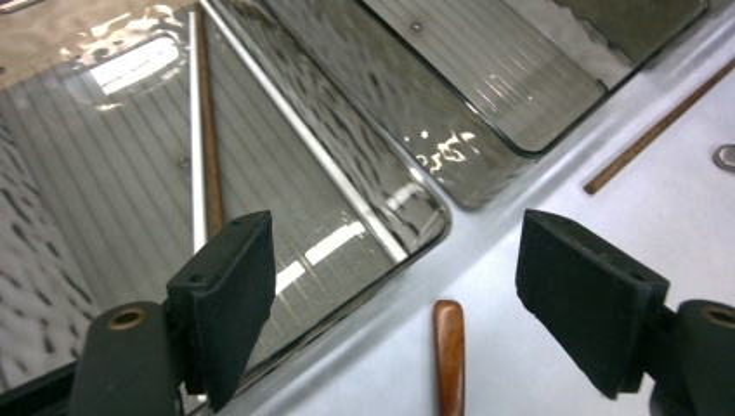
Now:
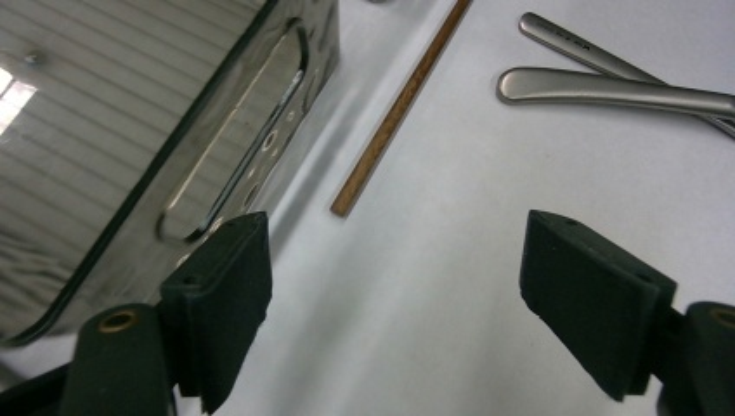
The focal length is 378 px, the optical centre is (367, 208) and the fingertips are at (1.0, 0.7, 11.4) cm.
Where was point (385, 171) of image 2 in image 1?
[624, 177]
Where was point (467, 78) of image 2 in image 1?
[692, 141]
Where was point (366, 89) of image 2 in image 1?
[620, 121]
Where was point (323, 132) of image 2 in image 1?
[586, 137]
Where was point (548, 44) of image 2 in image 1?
out of view
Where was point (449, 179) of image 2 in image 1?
[668, 199]
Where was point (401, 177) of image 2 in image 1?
[634, 185]
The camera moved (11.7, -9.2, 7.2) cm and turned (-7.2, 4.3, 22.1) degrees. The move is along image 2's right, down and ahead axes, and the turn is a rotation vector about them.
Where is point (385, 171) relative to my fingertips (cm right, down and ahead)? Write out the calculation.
In image 1: (624, 177)
Lens distortion: small
Without the rotation = (624, 177) rotated by (7.2, -4.3, -22.1) degrees = (554, 43)
Parallax in x = 554 - 385 = 169 px
Pixels from centre = 554 - 367 = 187 px
Depth = (focal length × move right - pixels from centre × move ahead) / parallax = (378 × 11.7 - 187 × 7.2) / 169 = (4422.6 - 1346.4) / 169 = 3076.2 / 169 = 18.2 cm
Right of the camera = (x - centre x) × depth / focal length = (385 - 367) × 18.2 / 378 = 0.9 cm
Down from the camera = (y - centre y) × depth / focal length = (171 - 208) × 18.2 / 378 = -1.8 cm
Offset = (right, down, depth) - fingertips = (0.9, -1.8, 18.2) - (1.0, 0.7, 11.4) = (-0.1, -2.5, 6.8) cm
Between the fingers? no
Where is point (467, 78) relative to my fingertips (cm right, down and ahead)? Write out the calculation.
In image 1: (692, 141)
Lens distortion: small
Without the rotation = (692, 141) rotated by (7.2, -4.3, -22.1) degrees = (604, -16)
Parallax in x = 604 - 467 = 137 px
Pixels from centre = 604 - 367 = 237 px
Depth = (focal length × move right - pixels from centre × move ahead) / parallax = (378 × 11.7 - 237 × 7.2) / 137 = (4422.6 - 1706.4) / 137 = 2716.2 / 137 = 19.8 cm
Right of the camera = (x - centre x) × depth / focal length = (467 - 367) × 19.8 / 378 = 5.2 cm
Down from the camera = (y - centre y) × depth / focal length = (78 - 208) × 19.8 / 378 = -6.8 cm
Offset = (right, down, depth) - fingertips = (5.2, -6.8, 19.8) - (1.0, 0.7, 11.4) = (4.2, -7.5, 8.4) cm
Between the fingers? no
